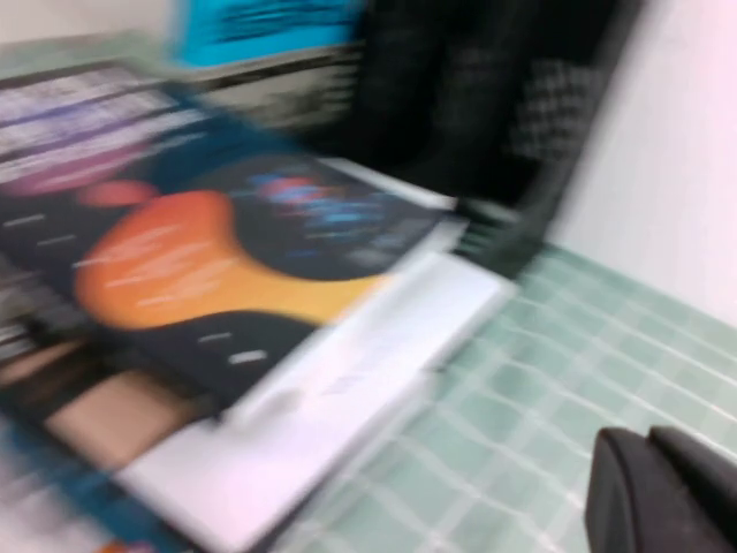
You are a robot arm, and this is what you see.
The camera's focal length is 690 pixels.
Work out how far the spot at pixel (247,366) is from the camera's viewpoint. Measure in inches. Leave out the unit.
9.5

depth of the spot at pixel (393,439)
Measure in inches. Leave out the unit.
15.8

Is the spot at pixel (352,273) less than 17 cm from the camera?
No.

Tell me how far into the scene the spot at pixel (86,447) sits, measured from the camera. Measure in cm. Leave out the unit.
23.0

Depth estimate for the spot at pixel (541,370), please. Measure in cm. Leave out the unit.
47.8

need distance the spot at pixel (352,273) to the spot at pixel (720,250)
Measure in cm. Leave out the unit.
39.8

